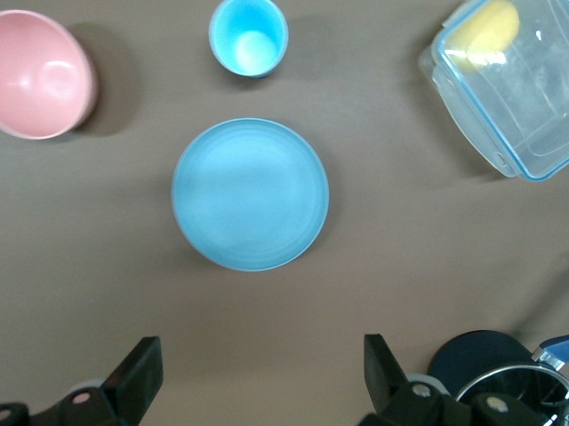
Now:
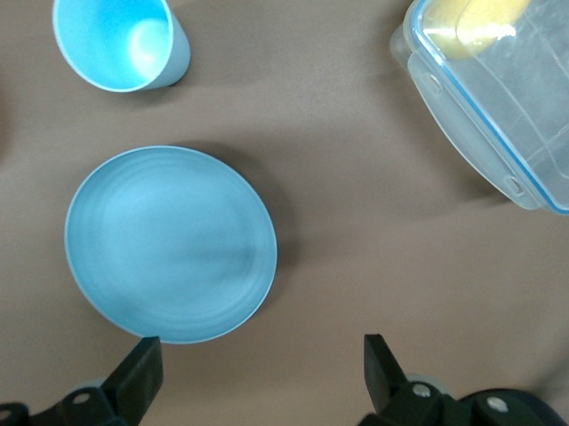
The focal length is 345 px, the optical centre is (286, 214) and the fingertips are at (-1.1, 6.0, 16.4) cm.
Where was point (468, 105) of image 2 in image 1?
[472, 101]
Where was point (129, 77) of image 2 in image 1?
[238, 66]
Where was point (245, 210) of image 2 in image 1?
[307, 173]
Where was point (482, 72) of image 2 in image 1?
[482, 81]
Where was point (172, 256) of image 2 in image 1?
[248, 204]
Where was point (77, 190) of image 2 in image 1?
[187, 146]
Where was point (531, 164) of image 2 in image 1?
[512, 145]
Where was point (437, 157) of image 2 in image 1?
[447, 143]
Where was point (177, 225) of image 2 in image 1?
[255, 180]
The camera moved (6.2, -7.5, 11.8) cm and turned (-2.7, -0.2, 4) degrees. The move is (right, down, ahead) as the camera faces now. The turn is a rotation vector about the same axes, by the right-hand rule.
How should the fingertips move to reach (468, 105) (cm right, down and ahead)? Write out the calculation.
Match in image 1: (472, 101)
Lens distortion: small
With the camera's turn undone = (472, 101) rotated by (2.7, 0.2, -4) degrees = (468, 69)
Shift in y = 69 - 105 = -36 px
Pixels from centre = 69 - 214 = -145 px
Depth = (focal length · move down - pixels from centre · move ahead) / shift = (345 · (-7.5) - (-145) · 11.8) / (-36) = (-2587.5 - (-1711)) / (-36) = -876.5 / (-36) = 24.3 cm
Right of the camera ≈ 12.9 cm
Down from the camera ≈ -7.8 cm
Offset = (right, down, depth) - fingertips = (12.9, -7.8, 24.3) - (-1.1, 6.0, 16.4) = (14.0, -13.8, 7.9) cm
Between the fingers? no
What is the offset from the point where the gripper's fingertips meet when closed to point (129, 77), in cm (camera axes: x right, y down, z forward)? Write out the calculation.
Match in image 1: (238, 66)
Lens distortion: small
With the camera's turn undone = (238, 66) rotated by (2.7, 0.2, -4) degrees = (227, 50)
Shift in x = 227 - 129 = 98 px
Pixels from centre = 227 - 286 = -59 px
Depth = (focal length · move right - pixels from centre · move ahead) / shift = (345 · 6.2 - (-59) · 11.8) / 98 = (2139 - (-696.2)) / 98 = 2835.2 / 98 = 28.9 cm
Right of the camera ≈ -13.4 cm
Down from the camera ≈ -11.6 cm
Offset = (right, down, depth) - fingertips = (-13.4, -11.6, 28.9) - (-1.1, 6.0, 16.4) = (-12.3, -17.6, 12.5) cm
Between the fingers? no
